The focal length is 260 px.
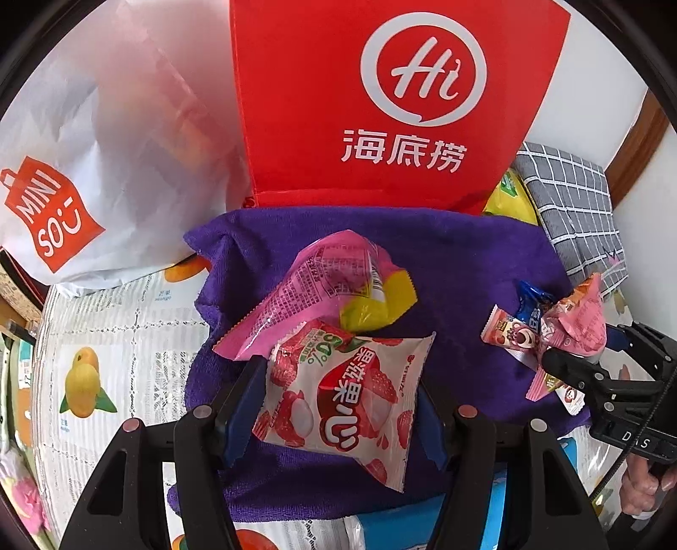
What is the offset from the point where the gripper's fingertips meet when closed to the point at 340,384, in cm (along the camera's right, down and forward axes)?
(0.3, 0.0, -3.5)

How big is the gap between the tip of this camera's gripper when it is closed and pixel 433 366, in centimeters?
8.6

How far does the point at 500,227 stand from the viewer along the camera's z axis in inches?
8.67

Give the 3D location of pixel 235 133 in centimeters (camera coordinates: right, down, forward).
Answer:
(-9.1, -14.9, 19.6)

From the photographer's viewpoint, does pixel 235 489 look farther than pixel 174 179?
No

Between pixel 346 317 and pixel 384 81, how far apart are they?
13.8cm

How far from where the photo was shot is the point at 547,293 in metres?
0.197

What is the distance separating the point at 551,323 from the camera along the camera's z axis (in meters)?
0.150

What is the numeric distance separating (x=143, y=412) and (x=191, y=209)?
15.5 cm

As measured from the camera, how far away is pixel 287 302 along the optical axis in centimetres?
12.4

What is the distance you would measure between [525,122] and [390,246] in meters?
0.166

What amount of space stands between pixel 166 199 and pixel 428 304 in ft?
0.689

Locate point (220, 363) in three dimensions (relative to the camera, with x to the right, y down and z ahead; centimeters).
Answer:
(-6.2, 3.8, 12.9)

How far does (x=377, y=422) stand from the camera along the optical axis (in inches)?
3.59

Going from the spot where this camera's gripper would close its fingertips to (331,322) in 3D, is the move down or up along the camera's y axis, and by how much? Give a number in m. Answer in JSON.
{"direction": "up", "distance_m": 0.021}

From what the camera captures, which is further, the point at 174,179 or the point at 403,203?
the point at 403,203

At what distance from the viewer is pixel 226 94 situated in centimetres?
17.7

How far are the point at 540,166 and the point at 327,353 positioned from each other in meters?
0.350

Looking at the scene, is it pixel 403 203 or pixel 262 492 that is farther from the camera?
pixel 403 203

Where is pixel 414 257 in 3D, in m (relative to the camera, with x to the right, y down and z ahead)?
(0.070, -0.032, 0.217)

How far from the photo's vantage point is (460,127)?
0.141 meters

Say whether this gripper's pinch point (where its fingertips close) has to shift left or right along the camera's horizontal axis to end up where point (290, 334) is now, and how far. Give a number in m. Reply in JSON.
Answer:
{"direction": "left", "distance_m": 0.020}

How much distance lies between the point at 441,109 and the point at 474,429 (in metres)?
0.177

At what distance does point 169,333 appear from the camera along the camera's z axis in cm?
16.9

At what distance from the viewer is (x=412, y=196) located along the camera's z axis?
0.658 feet

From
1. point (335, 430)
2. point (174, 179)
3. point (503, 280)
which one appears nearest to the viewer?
point (335, 430)

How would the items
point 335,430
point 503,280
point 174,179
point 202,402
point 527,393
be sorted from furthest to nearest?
point 503,280 > point 527,393 > point 174,179 > point 202,402 > point 335,430
